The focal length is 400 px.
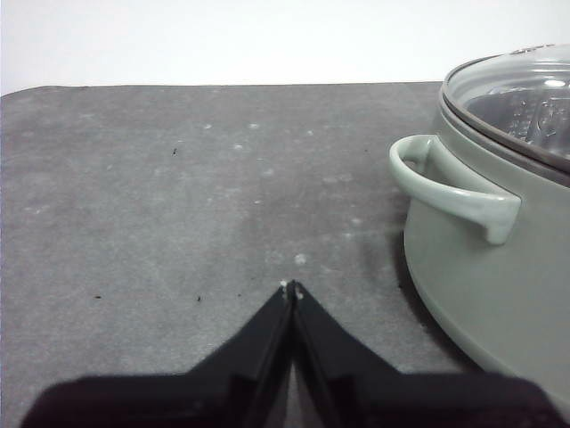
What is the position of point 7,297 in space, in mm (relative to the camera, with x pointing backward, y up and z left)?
(-297, -61, 208)

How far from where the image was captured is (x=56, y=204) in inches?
15.86

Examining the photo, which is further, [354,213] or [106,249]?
[354,213]

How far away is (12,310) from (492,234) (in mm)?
310

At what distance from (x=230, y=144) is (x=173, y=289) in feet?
0.876

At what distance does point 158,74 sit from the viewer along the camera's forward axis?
0.738 metres

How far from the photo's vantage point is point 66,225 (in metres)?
0.373

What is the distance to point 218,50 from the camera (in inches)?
28.27

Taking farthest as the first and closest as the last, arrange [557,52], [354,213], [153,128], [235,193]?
[153,128]
[235,193]
[354,213]
[557,52]

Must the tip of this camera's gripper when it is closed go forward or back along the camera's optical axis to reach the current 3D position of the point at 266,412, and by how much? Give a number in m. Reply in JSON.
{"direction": "back", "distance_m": 0.048}

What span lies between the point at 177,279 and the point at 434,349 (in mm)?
190

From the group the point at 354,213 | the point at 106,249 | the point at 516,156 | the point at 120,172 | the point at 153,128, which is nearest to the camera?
the point at 516,156

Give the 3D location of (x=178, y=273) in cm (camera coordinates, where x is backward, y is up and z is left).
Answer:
(-31.8, -4.6, 8.9)

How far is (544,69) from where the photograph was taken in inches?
11.49

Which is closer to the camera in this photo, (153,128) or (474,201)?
(474,201)

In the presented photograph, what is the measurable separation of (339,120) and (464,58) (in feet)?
1.072

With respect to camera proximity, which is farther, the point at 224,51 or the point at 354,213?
the point at 224,51

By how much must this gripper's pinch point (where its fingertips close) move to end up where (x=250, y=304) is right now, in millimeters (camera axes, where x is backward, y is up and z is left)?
(-158, -38, 29)

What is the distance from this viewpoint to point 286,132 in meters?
0.556

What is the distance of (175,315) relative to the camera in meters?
0.283

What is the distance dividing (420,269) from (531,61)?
0.173m

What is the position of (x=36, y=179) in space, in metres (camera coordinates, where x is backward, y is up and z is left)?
(-0.447, 0.038, 0.280)

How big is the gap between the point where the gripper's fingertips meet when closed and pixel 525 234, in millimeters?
111

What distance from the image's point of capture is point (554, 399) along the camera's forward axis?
7.20 inches

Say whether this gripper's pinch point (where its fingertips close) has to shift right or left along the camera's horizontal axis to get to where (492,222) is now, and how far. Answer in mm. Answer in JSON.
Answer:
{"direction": "right", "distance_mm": 88}

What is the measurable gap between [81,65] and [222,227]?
55.0cm

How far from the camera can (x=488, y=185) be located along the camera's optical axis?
0.606 ft
